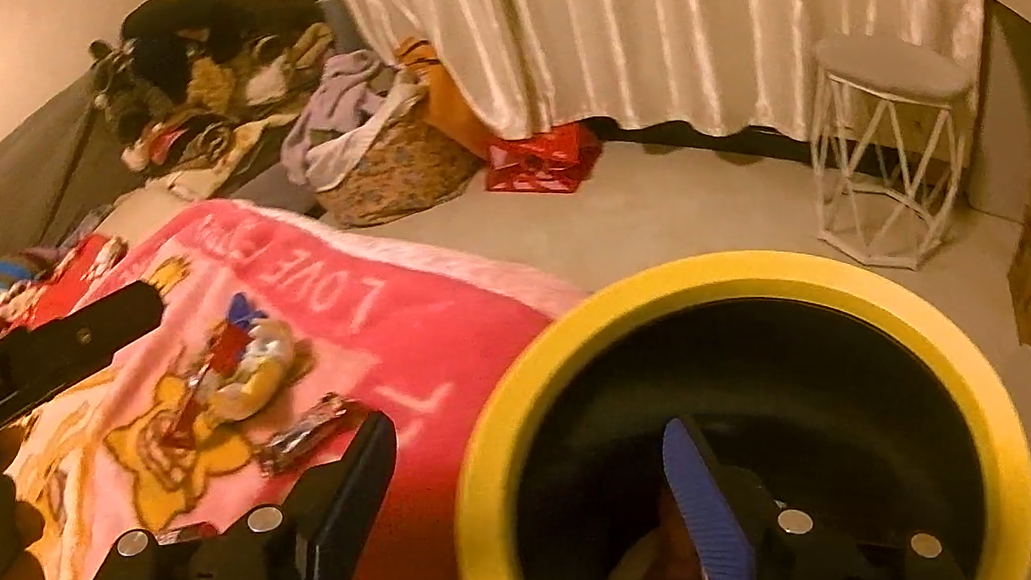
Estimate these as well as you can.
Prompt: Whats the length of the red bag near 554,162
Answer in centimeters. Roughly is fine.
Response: 35 cm

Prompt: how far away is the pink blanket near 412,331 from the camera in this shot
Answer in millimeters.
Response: 335 mm

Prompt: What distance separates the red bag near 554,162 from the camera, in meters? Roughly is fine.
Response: 1.45 m

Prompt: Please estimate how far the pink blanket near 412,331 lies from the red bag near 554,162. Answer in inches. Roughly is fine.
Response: 48 in

